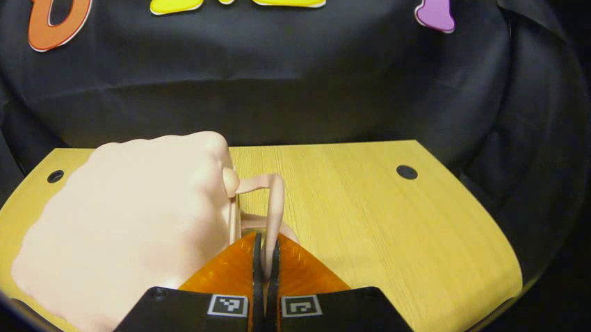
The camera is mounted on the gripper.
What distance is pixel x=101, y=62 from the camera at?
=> 290 mm.
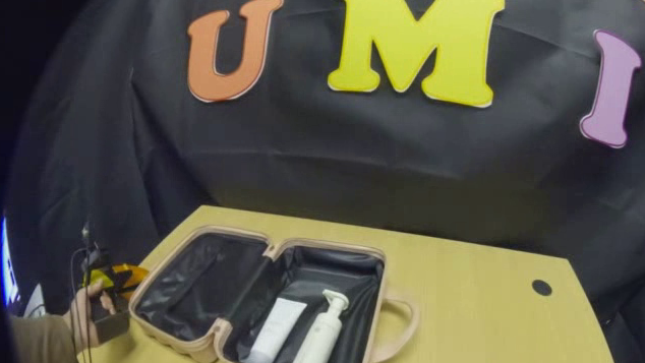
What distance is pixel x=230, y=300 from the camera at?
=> 487 mm.
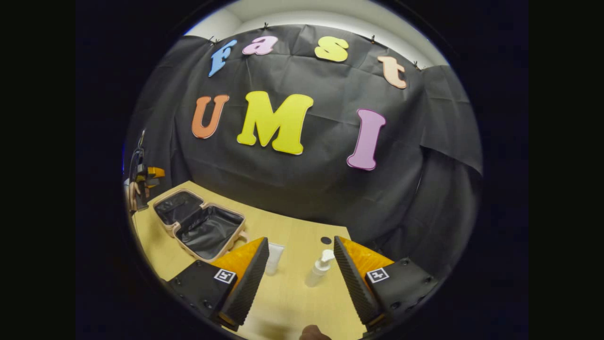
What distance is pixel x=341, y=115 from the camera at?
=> 619 mm.
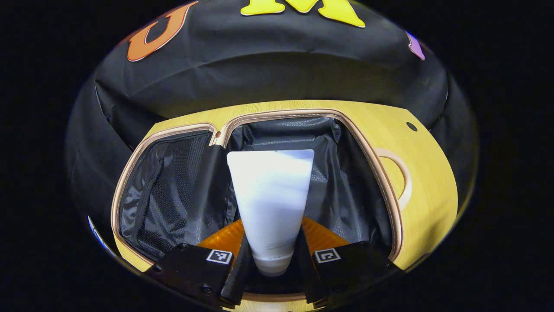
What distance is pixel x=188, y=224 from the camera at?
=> 113 mm.
